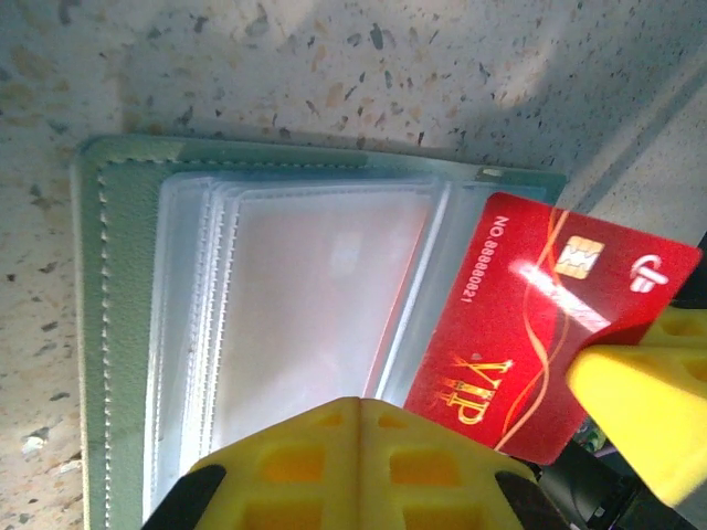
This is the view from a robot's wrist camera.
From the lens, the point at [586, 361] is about 0.12 m away.
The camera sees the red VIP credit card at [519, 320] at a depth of 0.12 m.
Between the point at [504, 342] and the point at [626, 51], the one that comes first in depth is the point at [504, 342].
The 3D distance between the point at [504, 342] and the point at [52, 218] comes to 0.11 m.
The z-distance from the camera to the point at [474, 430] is 0.14 m.
